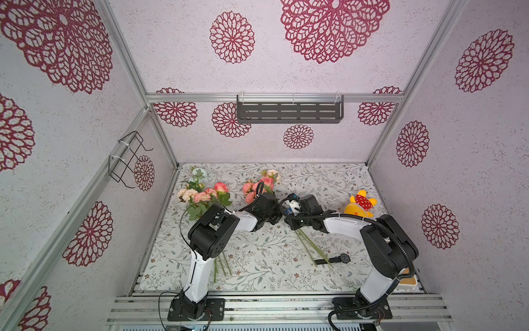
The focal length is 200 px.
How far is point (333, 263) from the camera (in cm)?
86.4
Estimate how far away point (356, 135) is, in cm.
113.9
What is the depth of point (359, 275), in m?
0.84
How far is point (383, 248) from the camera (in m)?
0.48
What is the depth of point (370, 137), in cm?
114.6
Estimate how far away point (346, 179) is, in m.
1.17
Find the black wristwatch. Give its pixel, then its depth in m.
(344, 258), 0.872 m
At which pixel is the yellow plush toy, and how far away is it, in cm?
(360, 205), 97.1 cm
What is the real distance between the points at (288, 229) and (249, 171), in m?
0.42
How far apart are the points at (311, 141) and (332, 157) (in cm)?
19.3
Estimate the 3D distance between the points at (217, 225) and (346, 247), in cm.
61.2
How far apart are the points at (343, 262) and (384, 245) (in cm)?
42.1
